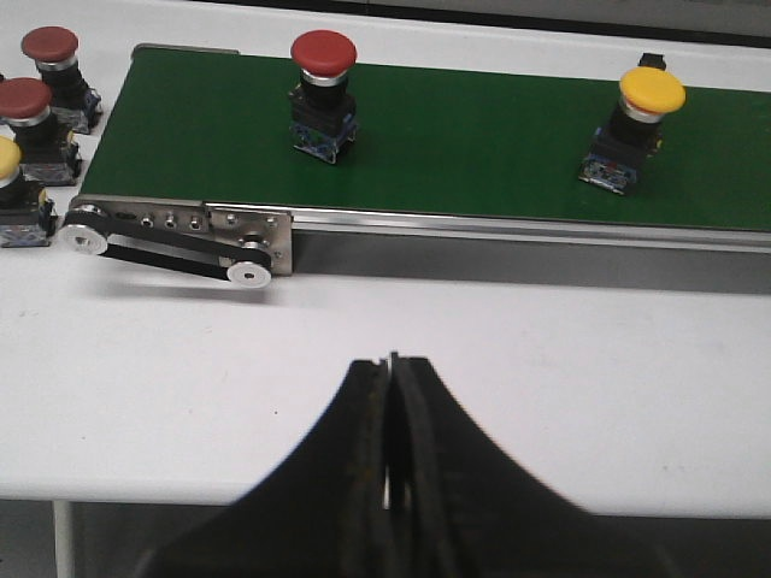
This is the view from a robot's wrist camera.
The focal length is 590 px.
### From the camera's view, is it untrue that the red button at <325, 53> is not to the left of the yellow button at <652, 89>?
yes

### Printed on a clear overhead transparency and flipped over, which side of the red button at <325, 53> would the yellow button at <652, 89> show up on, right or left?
left

